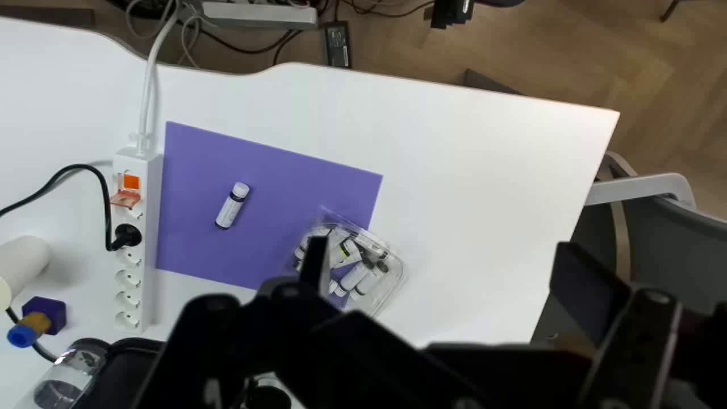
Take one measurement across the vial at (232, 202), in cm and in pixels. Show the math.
True size: about 8.2 cm
Endpoints: (220, 228), (243, 182)
Size in pixels = sqrt((243 - 220)^2 + (228 - 182)^2) = 51 px
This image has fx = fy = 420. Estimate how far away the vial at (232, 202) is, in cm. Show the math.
Distance = focal length * true size / size in pixels = 420 * 8.2 / 51 = 67.5 cm
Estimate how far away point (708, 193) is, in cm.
171.0
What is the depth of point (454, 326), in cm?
76.1
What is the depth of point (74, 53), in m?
0.560
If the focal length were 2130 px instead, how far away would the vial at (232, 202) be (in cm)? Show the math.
Distance = focal length * true size / size in pixels = 2130 * 8.2 / 51 = 342.5 cm
